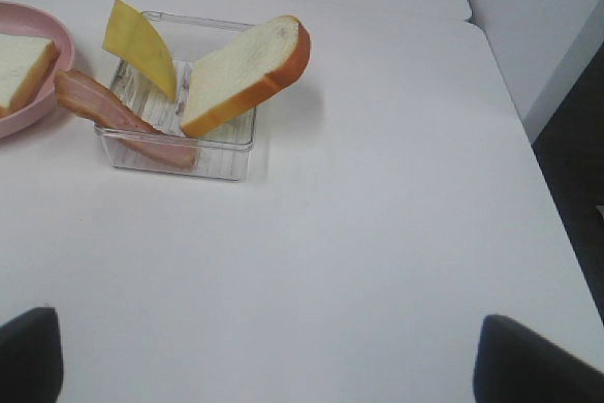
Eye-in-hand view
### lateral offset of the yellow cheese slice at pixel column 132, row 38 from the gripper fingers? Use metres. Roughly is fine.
Left 0.12 metres

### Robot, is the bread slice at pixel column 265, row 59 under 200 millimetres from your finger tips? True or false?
False

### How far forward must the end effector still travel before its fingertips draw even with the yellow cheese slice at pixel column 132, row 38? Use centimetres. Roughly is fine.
42 centimetres

